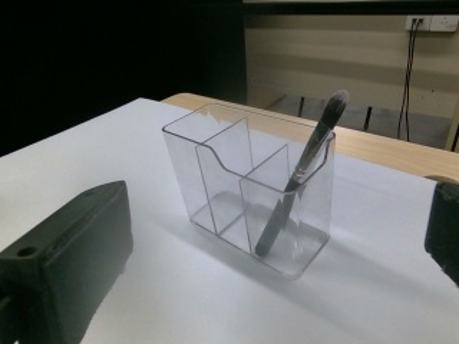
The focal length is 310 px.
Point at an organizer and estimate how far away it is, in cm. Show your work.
Position in the image: (234, 146)
Edge pixels: (176, 171), (330, 209)
Size in the image = sqrt((330 - 176)^2 + (209 - 171)^2) = 159 px
Physical size: about 13.2 cm
Depth = focal length * physical size / size in the image = 310 * 13.2 / 159 = 25.7 cm
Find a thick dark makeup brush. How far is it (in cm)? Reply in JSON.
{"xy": [339, 102], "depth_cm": 20.2}
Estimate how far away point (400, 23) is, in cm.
120.3
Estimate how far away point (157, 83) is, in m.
1.054
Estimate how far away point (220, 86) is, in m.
1.287
